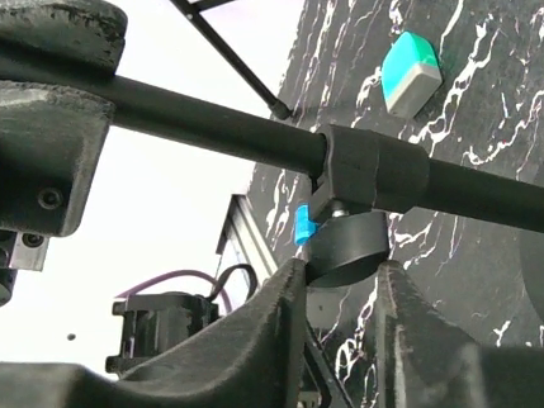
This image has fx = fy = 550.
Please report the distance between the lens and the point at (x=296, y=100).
25.3 in

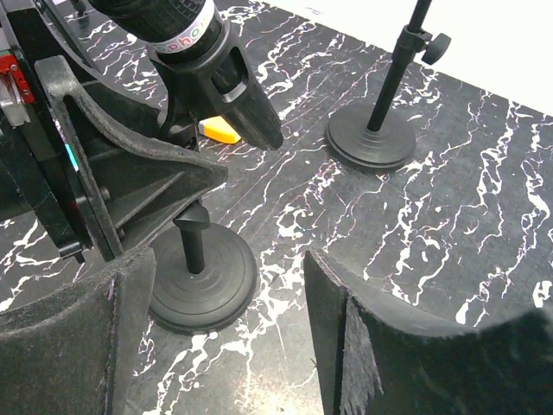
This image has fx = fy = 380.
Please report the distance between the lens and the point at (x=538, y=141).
20.3 in

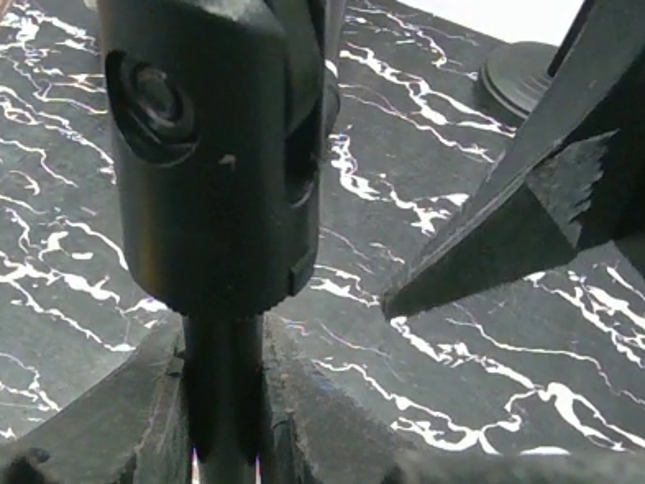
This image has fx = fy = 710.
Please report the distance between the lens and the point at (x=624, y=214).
8.7 in

